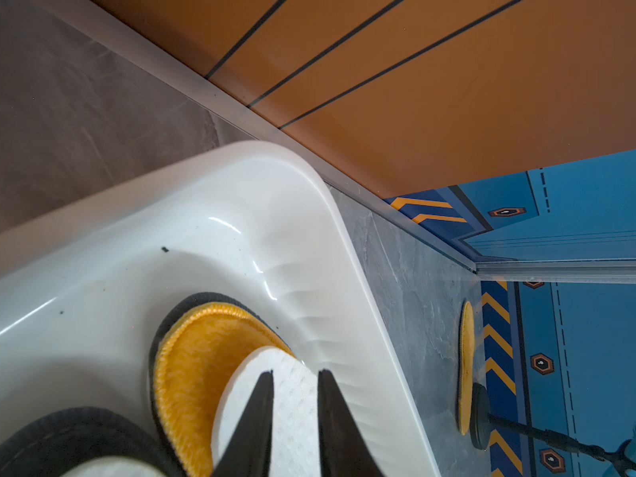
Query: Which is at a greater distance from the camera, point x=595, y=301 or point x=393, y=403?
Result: point x=595, y=301
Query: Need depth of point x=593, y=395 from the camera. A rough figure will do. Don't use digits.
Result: sixty-five centimetres
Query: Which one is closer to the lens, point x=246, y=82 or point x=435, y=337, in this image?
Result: point x=246, y=82
